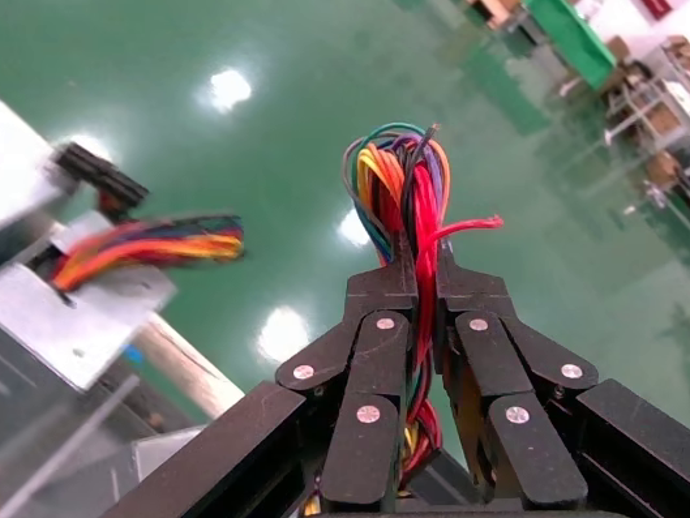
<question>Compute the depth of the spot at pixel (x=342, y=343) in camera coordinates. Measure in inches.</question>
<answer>4.4 inches</answer>
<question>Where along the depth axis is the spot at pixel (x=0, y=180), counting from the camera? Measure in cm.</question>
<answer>30.7 centimetres</answer>
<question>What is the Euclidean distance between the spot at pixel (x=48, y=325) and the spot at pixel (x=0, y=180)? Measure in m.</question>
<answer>0.080 metres</answer>
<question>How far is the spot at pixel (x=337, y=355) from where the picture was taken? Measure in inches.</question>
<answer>4.3 inches</answer>
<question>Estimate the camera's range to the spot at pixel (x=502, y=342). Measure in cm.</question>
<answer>10.7 centimetres</answer>
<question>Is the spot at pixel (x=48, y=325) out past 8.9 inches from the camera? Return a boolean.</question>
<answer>true</answer>
